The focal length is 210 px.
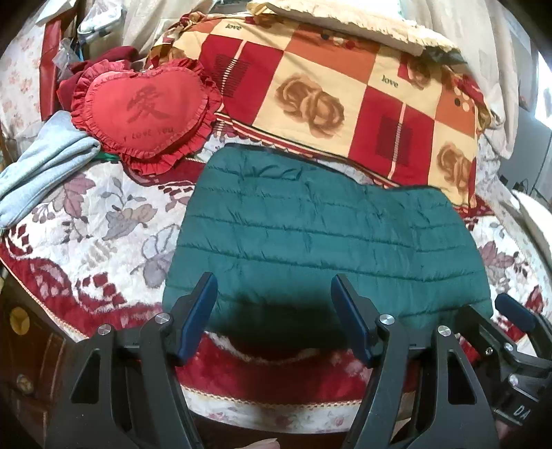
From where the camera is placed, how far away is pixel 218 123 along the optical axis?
53.1cm

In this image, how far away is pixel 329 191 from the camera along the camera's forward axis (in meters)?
0.256

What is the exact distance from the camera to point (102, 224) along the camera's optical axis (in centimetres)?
33.6

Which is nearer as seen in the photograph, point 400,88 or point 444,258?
point 444,258

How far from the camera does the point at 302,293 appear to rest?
7.28 inches

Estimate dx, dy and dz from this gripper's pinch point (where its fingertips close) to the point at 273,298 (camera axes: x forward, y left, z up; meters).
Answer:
(0.054, 0.000, -0.030)

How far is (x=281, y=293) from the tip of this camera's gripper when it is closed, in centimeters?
6.1

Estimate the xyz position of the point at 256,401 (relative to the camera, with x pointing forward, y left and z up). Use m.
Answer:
(0.176, 0.018, -0.191)

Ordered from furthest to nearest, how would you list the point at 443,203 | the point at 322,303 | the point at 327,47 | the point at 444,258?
the point at 327,47
the point at 443,203
the point at 444,258
the point at 322,303

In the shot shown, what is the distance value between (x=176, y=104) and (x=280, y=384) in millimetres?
622

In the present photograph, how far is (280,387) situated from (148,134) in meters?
0.567

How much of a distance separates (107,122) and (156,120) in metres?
0.138

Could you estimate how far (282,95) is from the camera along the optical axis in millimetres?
508

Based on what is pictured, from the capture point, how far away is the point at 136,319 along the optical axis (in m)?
0.211

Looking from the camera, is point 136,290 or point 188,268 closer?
point 188,268

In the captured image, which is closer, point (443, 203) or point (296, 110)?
point (443, 203)

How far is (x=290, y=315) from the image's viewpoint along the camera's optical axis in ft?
0.593

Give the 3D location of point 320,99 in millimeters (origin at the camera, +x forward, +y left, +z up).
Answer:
(503, -130, 349)

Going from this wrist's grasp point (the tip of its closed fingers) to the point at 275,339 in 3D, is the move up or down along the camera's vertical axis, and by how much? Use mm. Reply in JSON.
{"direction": "down", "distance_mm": 73}

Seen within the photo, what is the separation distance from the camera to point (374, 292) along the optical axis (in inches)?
7.18

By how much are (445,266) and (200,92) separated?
680 mm

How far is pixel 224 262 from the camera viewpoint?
0.665 feet

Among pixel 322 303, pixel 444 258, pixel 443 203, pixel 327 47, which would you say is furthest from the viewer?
pixel 327 47

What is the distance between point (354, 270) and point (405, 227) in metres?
0.114

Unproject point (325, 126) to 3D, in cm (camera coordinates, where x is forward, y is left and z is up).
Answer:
(51.6, -14.0, 26.7)

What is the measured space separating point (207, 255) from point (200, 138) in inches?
17.50

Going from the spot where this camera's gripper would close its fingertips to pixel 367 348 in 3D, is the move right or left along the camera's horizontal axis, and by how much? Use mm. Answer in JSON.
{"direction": "right", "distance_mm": 36}
